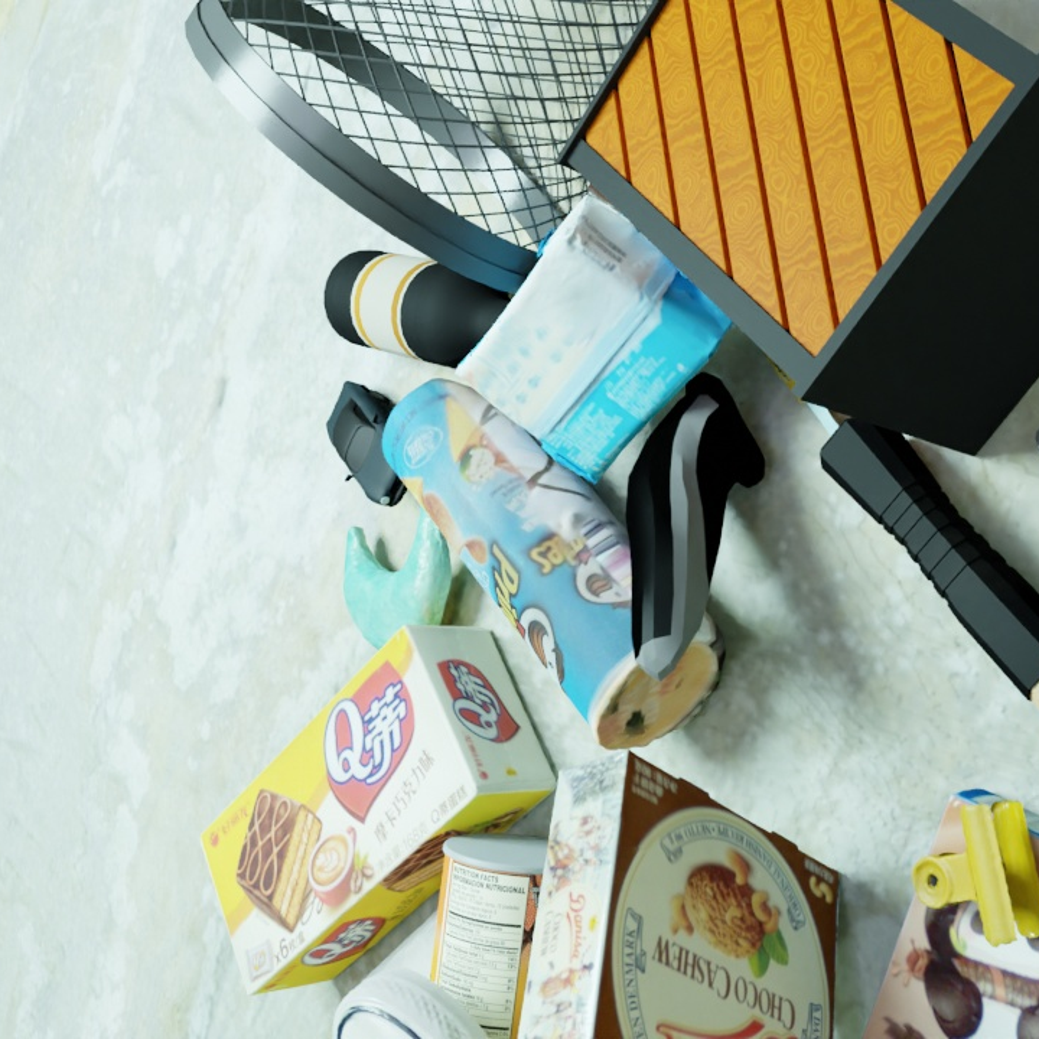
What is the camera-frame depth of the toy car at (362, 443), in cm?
80.2
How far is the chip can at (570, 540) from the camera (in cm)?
68.5
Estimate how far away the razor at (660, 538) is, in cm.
61.0
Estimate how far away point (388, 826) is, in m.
0.729
